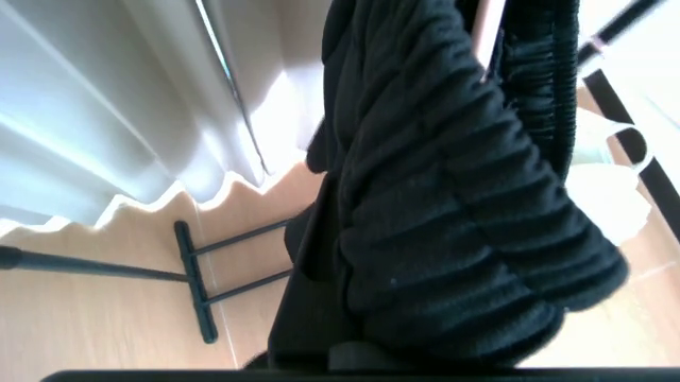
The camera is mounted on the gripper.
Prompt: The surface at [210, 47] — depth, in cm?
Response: Around 60.8 centimeters.

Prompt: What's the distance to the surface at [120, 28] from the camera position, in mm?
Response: Around 552 millimeters.

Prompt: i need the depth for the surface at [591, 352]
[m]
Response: Around 1.216 meters.

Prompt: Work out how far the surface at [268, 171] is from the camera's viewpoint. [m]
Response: Around 1.227 meters.

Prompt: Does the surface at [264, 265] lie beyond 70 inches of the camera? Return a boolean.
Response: False

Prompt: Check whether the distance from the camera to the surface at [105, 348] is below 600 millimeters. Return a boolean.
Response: False

